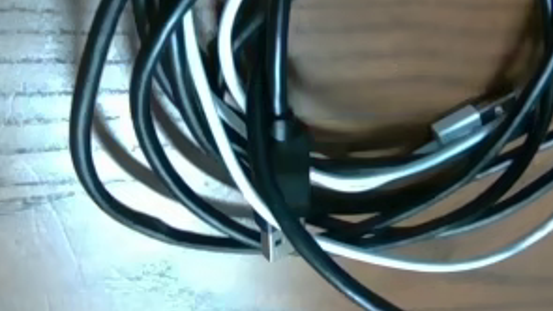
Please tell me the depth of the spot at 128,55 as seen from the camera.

Depth: 5.7 inches.

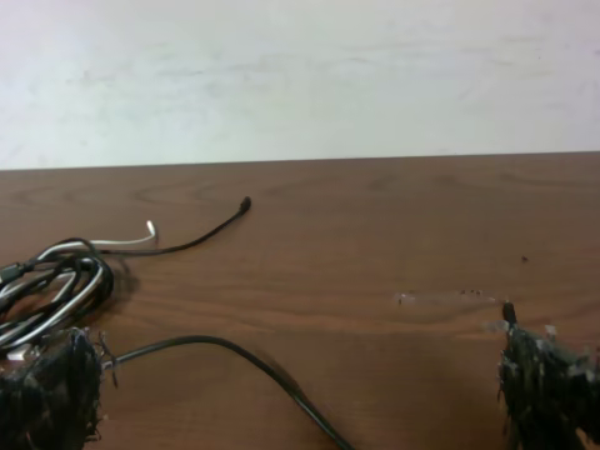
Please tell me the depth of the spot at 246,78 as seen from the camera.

Depth: 21.4 inches.

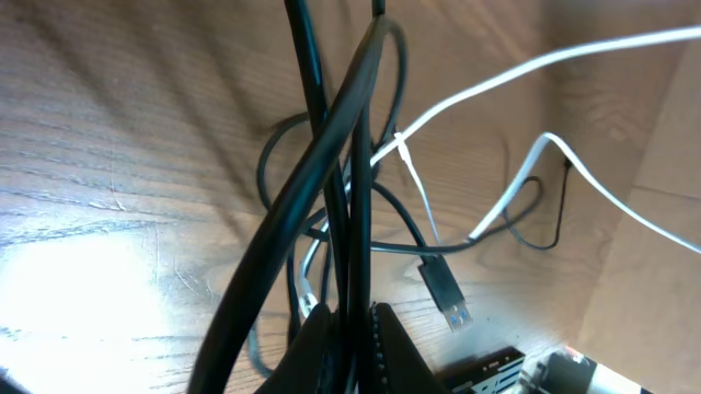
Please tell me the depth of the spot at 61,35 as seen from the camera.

Depth: 5.9 inches.

